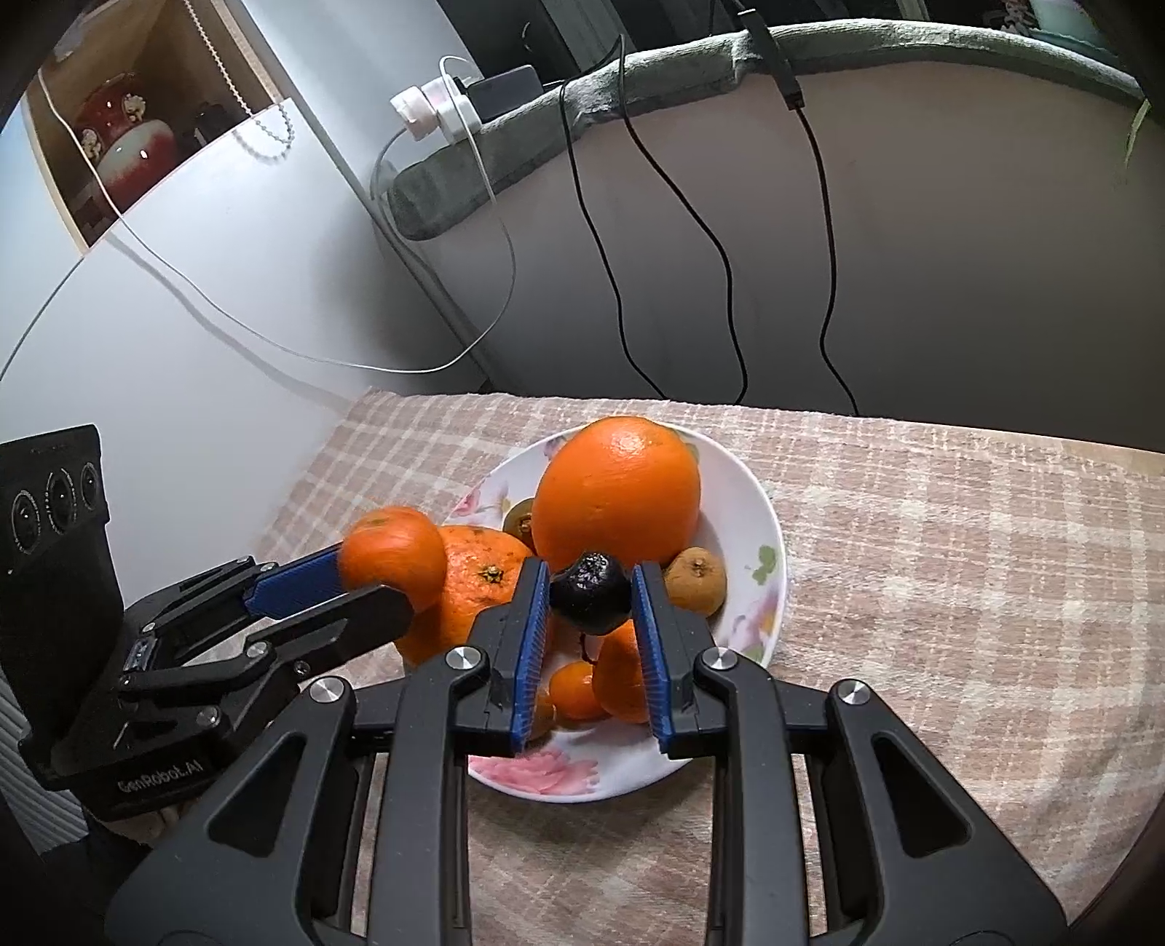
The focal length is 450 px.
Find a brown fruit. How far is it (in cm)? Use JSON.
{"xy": [693, 579], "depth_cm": 15.4}
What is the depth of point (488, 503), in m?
0.24
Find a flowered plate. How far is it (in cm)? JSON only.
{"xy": [604, 760], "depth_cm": 13.2}
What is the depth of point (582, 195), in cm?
32.2
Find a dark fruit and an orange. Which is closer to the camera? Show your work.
Dark fruit: pixel (588, 592), depth ~ 12.0 cm
Orange: pixel (620, 487), depth ~ 15.6 cm
Depths: 12.0 < 15.6
Closer to the camera: dark fruit
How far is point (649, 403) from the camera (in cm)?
28.3
